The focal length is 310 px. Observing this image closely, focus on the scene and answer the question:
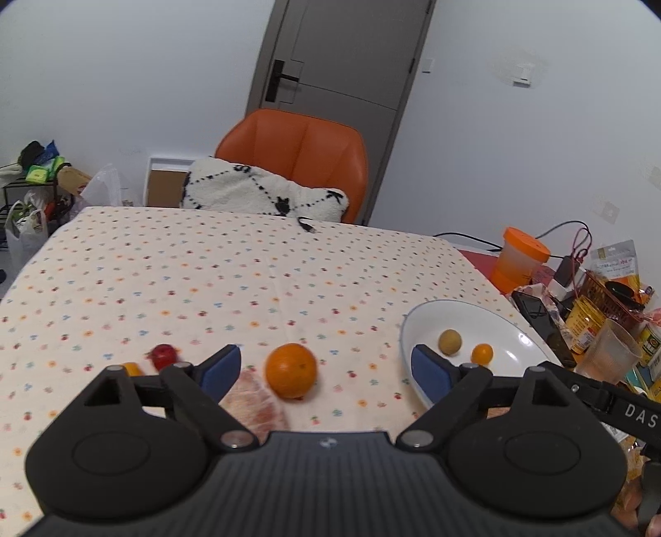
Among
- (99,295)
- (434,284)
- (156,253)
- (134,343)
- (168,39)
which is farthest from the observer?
(168,39)

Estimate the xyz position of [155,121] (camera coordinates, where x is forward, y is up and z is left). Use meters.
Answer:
(1.293, 0.819, 0.918)

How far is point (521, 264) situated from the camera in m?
0.483

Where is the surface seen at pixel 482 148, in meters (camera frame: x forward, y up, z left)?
(1.096, 0.535, -0.646)

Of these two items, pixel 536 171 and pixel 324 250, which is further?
pixel 536 171

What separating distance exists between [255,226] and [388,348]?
285 mm

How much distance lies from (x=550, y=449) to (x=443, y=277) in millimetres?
467

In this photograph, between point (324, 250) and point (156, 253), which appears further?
point (324, 250)

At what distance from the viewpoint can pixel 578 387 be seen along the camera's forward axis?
13.0 centimetres

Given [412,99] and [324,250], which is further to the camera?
[412,99]

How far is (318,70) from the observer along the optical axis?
138.8 cm

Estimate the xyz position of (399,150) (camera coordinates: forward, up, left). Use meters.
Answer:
(1.684, 0.743, -0.420)

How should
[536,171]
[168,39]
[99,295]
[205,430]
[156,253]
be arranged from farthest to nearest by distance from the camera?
[168,39] > [536,171] > [156,253] > [99,295] > [205,430]

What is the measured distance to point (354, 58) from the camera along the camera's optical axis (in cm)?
138.4

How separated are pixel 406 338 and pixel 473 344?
11.6 centimetres

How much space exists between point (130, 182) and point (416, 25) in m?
1.899

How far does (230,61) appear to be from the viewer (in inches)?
48.86

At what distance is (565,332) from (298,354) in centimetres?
45.2

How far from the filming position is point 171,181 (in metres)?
1.404

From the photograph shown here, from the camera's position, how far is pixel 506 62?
0.890 meters

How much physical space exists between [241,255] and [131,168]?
1.503 m

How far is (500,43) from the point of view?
892 millimetres

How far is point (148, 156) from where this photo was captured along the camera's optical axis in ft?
4.536
